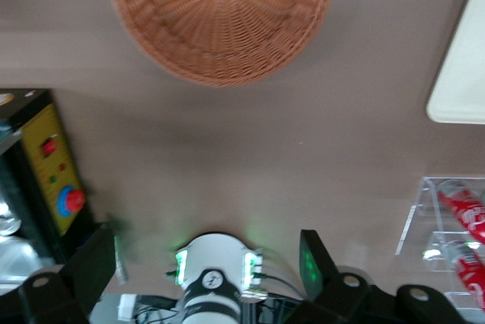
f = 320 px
Q: Robot, how far up or down in your own frame do you need to shift to line up with the basket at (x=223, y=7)?
A) up by 18.5 cm
B) down by 18.5 cm
A: A
Q: How far ahead of your fingertips is the basket, counting only the way the gripper faces?
A) 18.9 cm
B) 33.4 cm
A: B
